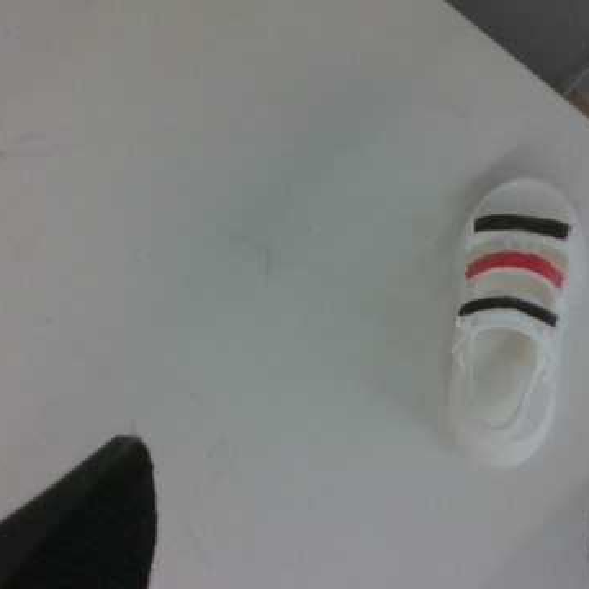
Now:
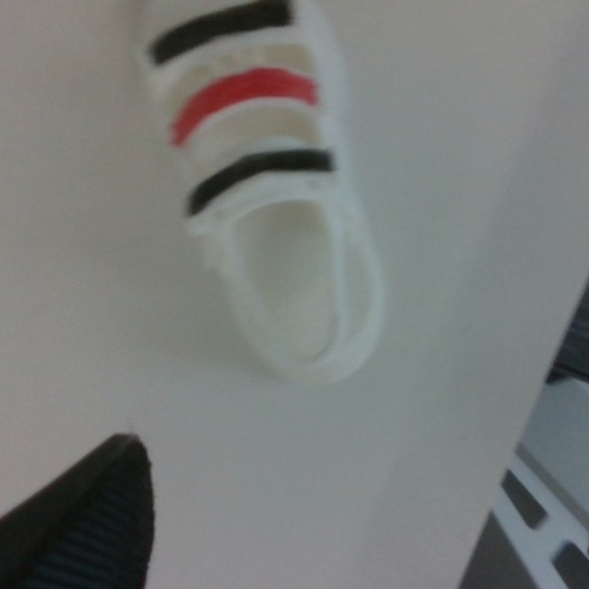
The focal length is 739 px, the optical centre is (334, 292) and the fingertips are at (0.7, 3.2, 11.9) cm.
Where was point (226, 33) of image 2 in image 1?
[524, 229]
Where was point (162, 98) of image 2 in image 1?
[469, 249]
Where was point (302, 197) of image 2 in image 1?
[529, 334]
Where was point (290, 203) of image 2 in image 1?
[520, 334]
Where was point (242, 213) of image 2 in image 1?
[490, 326]
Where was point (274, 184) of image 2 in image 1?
[516, 318]
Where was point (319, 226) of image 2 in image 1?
[530, 358]
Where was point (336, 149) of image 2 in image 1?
[560, 316]
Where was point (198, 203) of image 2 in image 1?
[466, 310]
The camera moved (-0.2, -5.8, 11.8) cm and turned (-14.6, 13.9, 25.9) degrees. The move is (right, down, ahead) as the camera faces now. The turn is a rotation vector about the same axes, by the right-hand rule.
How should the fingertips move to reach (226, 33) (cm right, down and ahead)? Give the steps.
Same point in image 1: (524, 229)
Lens distortion: small
Corrected for the turn = (524, 229) rotated by (14.6, -13.9, -25.9) degrees = (261, 0)
Disparity in x = 261 - 226 = 35 px
Pixels from centre = 261 - 334 = -73 px
Depth = (focal length * move right - pixels from centre * move ahead) / disparity = (739 * (-0.2) - (-73) * 11.8) / 35 = (-147.8 - (-861.4)) / 35 = 713.6 / 35 = 20.4 cm
Right of the camera = (x - centre x) * depth / focal length = (226 - 334) * 20.4 / 739 = -3.0 cm
Down from the camera = (y - centre y) * depth / focal length = (33 - 292) * 20.4 / 739 = -7.1 cm
From the fingertips = (right, down, depth) - fingertips = (-3.0, -7.1, 20.4) - (0.7, 3.2, 11.9) = (-3.7, -10.3, 8.5) cm
If I closed now, would that point be between the fingertips? no
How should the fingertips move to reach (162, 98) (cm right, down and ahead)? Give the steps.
Same point in image 1: (469, 249)
Lens distortion: small
Corrected for the turn = (469, 249) rotated by (14.6, -13.9, -25.9) degrees = (218, 43)
Disparity in x = 218 - 162 = 56 px
Pixels from centre = 218 - 334 = -116 px
Depth = (focal length * move right - pixels from centre * move ahead) / disparity = (739 * (-0.2) - (-116) * 11.8) / 56 = (-147.8 - (-1368.8)) / 56 = 1221 / 56 = 21.8 cm
Right of the camera = (x - centre x) * depth / focal length = (162 - 334) * 21.8 / 739 = -5.1 cm
Down from the camera = (y - centre y) * depth / focal length = (98 - 292) * 21.8 / 739 = -5.7 cm
From the fingertips = (right, down, depth) - fingertips = (-5.1, -5.7, 21.8) - (0.7, 3.2, 11.9) = (-5.8, -8.9, 9.9) cm
If I closed now, would that point be between the fingertips? no
